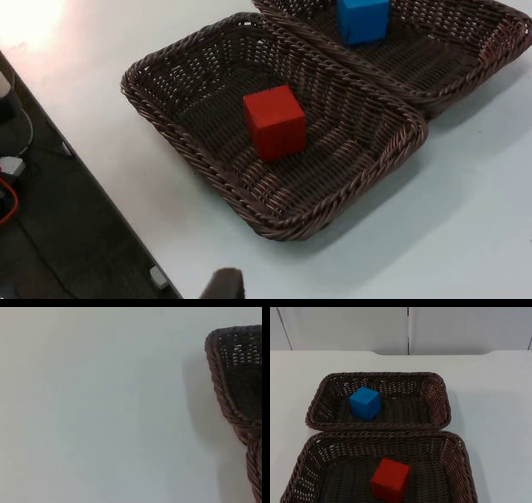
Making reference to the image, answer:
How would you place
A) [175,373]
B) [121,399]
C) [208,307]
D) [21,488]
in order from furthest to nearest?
[208,307]
[175,373]
[121,399]
[21,488]

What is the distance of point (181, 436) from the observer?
496mm

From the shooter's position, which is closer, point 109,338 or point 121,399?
point 121,399

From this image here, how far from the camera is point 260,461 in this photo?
15.34 inches

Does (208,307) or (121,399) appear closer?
(121,399)

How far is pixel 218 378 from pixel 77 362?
0.795 ft

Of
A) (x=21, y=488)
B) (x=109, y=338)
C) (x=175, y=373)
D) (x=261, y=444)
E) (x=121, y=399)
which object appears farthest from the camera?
(x=109, y=338)

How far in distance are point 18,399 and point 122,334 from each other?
8.49 inches

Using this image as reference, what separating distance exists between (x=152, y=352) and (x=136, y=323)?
86mm

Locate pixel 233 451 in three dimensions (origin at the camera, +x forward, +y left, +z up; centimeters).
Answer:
(47.6, -13.1, -5.9)

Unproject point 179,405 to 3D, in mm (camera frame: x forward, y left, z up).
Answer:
(536, -70, -1)

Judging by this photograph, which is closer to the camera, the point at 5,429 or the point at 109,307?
the point at 5,429

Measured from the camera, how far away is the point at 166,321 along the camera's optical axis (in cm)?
68.1

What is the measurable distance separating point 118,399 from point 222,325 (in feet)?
0.812

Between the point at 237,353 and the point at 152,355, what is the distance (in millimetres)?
135

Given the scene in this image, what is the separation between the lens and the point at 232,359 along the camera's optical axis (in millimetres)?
555

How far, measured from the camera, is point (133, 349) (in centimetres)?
62.7

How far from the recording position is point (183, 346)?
2.060ft

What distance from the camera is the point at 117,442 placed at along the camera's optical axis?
491mm

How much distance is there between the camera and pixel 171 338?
64.5cm

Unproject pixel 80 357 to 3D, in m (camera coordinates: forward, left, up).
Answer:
(0.617, 0.083, 0.077)

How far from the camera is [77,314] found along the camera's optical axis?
2.313ft

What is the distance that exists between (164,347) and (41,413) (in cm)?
23.4
